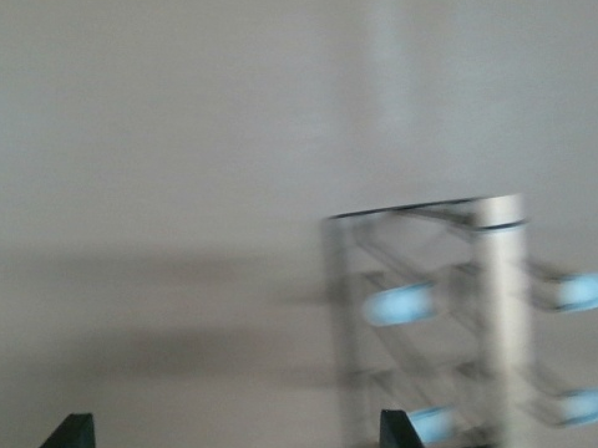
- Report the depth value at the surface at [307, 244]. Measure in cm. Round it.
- Close to 41cm.
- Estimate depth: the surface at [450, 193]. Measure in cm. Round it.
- 42cm or so.
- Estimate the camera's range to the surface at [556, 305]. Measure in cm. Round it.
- Roughly 42cm from the viewpoint.
